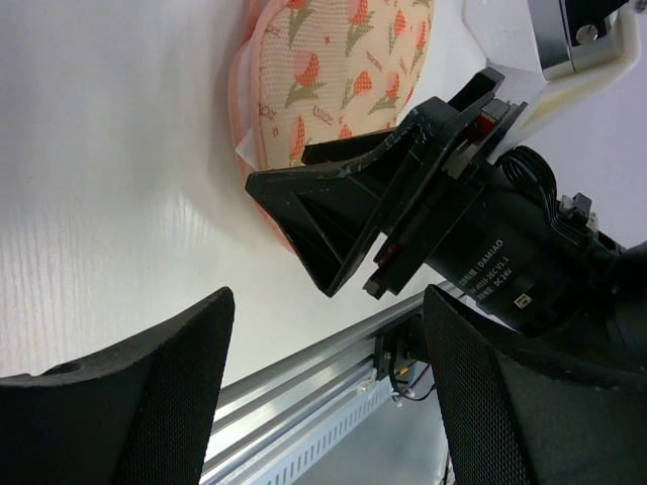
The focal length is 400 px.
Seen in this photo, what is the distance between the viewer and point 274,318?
33.6 centimetres

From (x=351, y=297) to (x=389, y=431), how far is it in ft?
0.959

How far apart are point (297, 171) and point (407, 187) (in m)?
0.063

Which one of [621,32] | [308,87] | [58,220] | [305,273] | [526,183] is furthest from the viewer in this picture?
[305,273]

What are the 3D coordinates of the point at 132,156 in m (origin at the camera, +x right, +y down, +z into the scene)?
(-0.106, -0.048, 0.213)

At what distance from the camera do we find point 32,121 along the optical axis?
17.4 cm

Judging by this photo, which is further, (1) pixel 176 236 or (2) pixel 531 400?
(1) pixel 176 236

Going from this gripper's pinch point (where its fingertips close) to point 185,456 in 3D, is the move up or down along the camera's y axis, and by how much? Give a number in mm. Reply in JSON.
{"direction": "down", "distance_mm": 35}

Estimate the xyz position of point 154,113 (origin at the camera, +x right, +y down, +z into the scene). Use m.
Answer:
(-0.097, -0.073, 0.219)

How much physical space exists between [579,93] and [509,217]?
5.1cm

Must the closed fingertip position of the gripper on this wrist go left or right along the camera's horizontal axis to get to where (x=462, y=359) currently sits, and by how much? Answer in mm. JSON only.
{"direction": "right", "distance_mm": 36}

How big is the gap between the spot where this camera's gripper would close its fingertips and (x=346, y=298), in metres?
0.286

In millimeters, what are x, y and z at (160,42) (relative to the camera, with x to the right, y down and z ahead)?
(-93, -111, 215)

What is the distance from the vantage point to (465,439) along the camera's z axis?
0.101m

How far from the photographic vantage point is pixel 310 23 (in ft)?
0.876

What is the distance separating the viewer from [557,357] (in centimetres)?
8.1

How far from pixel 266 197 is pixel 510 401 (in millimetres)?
160

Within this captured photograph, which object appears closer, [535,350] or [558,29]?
[535,350]

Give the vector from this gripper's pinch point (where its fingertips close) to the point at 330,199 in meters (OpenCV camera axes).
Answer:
(0.002, -0.039, 0.036)

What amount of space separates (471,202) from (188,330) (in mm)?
108

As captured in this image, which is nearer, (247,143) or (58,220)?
(58,220)

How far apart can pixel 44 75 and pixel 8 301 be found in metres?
0.103

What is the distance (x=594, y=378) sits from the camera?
0.205ft

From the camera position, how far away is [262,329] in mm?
325

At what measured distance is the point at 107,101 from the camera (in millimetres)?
198

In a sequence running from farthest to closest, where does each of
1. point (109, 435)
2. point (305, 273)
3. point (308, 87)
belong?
1. point (305, 273)
2. point (308, 87)
3. point (109, 435)

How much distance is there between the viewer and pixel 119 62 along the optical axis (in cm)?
19.9
